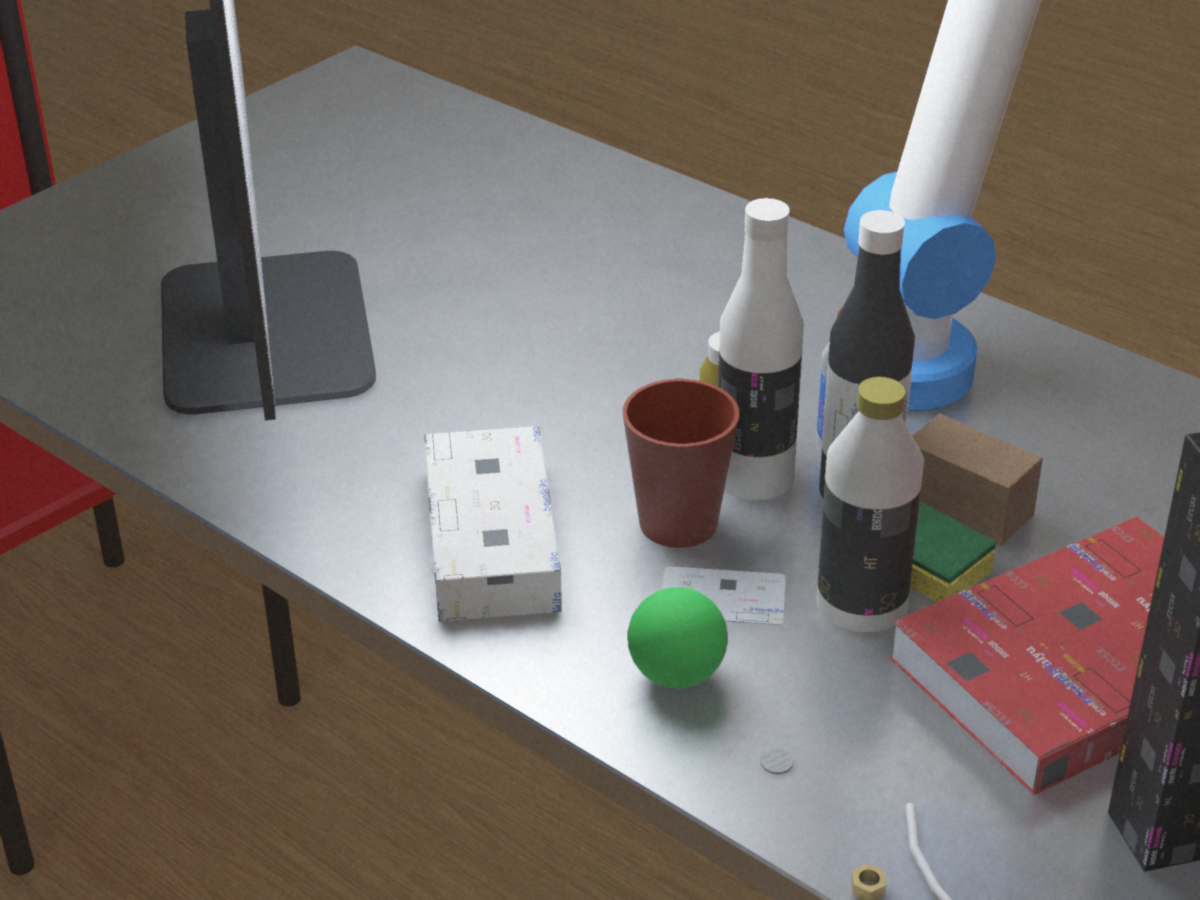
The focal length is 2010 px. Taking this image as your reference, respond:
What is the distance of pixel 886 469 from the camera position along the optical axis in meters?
1.303

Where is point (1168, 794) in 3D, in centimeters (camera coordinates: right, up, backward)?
(33.0, -20.0, -116.6)

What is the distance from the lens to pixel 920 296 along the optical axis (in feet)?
5.000

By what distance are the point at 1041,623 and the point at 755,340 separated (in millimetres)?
278

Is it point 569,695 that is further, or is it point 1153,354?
point 1153,354

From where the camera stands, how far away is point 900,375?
4.650 feet

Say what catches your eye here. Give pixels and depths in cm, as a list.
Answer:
- box [492, 524]: 141.6 cm
- book [1041, 653]: 131.2 cm

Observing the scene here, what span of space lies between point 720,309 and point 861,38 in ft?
7.919

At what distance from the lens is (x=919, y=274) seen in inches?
59.49

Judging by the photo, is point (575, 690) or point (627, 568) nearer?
point (575, 690)

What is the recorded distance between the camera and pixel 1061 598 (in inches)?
53.38

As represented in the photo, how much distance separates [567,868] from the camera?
7.401 feet

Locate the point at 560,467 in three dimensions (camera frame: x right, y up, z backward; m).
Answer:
(-0.030, -0.013, -1.532)

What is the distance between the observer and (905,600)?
1.381m

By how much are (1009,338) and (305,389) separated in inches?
22.89

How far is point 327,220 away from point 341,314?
0.178 metres

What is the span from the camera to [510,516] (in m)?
1.423

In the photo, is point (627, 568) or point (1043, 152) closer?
point (627, 568)
